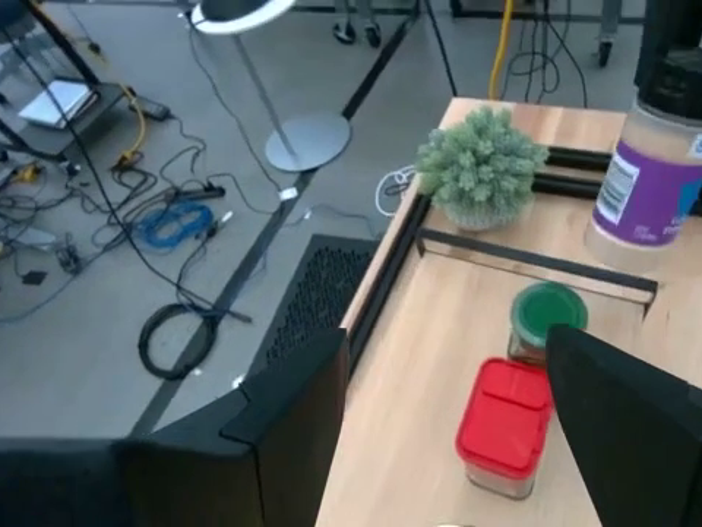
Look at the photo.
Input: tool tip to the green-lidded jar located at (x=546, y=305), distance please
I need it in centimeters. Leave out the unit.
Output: 18.8
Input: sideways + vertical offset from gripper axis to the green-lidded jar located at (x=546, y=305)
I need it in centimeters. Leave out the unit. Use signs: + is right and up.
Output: [7.1, -6.2]
